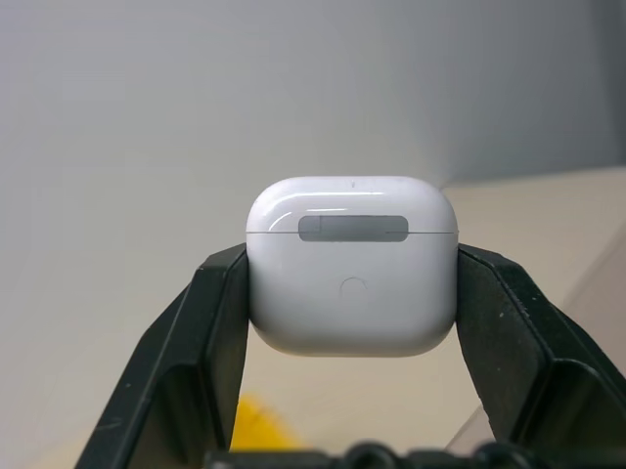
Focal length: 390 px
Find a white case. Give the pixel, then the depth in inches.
(352,264), 3.4 inches

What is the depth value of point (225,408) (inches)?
Somewhere near 2.7 inches.

